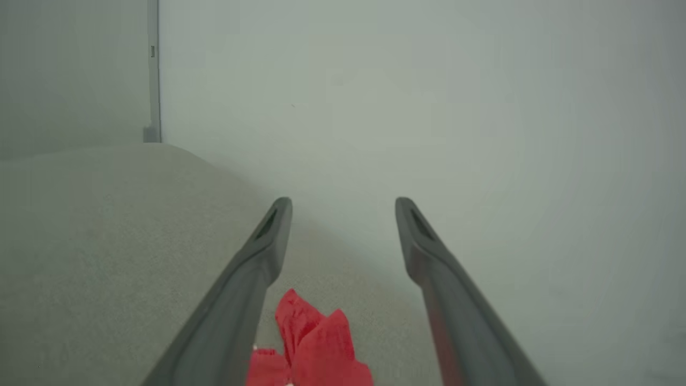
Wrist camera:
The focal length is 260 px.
(1) What's the distance from my viewpoint to the spot at <567, 71>? Report lengths in millimetres. Format: JSON
Solution: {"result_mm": 371}
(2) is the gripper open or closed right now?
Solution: the gripper is open, with a clear gap between its two fingers.
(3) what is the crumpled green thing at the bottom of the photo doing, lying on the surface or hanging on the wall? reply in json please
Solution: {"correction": "the crumpled thing is red, not green", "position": "lying on the surface"}
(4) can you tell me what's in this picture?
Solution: two dark grey gripper fingers reach in over a pale speckled surface with a crumpled red item at the bottom, and there's a plain whitish wall behind.
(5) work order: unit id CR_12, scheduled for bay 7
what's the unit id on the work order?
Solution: the unit id is CR_12.
